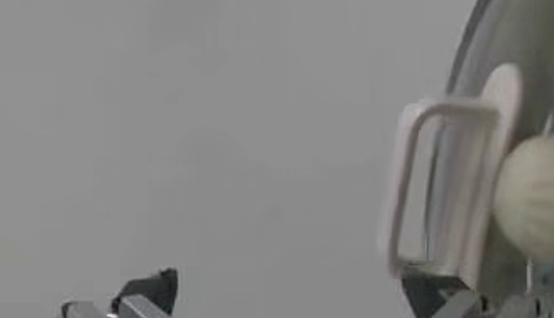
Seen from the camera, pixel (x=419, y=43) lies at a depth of 0.553 meters.
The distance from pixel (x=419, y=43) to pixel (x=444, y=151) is 0.208 meters.
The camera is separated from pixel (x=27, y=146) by 0.557 meters.
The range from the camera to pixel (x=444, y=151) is 0.377 meters.
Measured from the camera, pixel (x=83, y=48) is 0.551 meters away.
